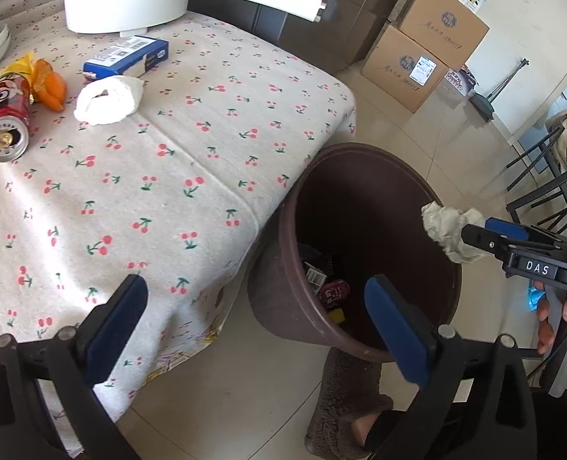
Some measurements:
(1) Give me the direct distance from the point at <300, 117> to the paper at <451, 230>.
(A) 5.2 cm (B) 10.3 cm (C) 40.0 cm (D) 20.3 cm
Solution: D
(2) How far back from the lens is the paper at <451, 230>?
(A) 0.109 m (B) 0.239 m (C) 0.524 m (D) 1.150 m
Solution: B
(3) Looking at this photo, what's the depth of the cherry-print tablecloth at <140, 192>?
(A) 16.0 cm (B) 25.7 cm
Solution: A
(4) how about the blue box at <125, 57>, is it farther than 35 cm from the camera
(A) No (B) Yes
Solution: A
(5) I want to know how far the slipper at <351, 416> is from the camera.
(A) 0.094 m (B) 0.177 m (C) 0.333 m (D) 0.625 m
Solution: C
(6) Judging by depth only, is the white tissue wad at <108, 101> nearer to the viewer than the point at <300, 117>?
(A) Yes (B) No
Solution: A
